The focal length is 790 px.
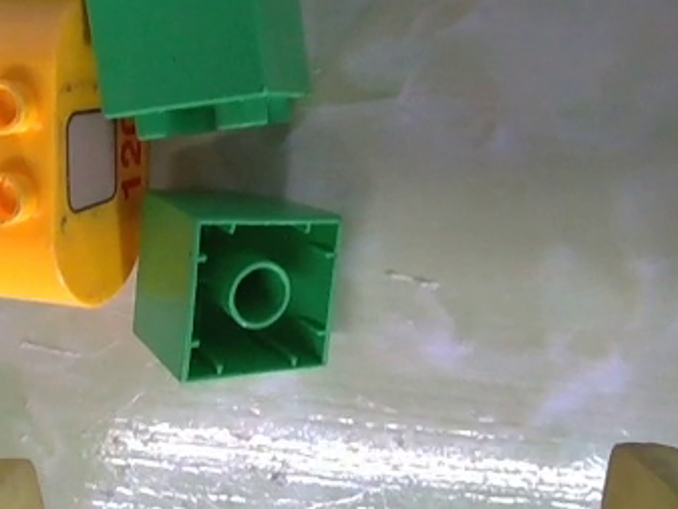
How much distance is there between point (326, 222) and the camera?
5.99 inches

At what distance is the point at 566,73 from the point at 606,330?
0.051 meters

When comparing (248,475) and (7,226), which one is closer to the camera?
(7,226)

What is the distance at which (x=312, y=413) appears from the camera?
0.573ft

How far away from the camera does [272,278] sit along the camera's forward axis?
0.154 m

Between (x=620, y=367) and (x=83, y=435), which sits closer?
(x=620, y=367)

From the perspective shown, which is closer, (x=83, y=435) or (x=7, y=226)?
(x=7, y=226)

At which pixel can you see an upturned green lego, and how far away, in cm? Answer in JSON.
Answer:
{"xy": [238, 286], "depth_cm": 15.8}

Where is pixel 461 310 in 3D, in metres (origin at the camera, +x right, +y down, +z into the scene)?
(0.025, 0.011, 0.164)

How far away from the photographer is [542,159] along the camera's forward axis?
0.154 metres

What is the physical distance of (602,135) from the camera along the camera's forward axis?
0.151 m

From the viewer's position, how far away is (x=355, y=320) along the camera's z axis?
0.169 metres

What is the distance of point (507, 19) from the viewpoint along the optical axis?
151mm

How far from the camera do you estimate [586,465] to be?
0.164 m

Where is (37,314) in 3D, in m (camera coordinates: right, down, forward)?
(-0.072, 0.014, 0.185)

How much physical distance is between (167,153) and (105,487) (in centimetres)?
8.2

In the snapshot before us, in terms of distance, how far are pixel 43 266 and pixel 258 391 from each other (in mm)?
58

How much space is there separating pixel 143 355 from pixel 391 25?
9.2 centimetres
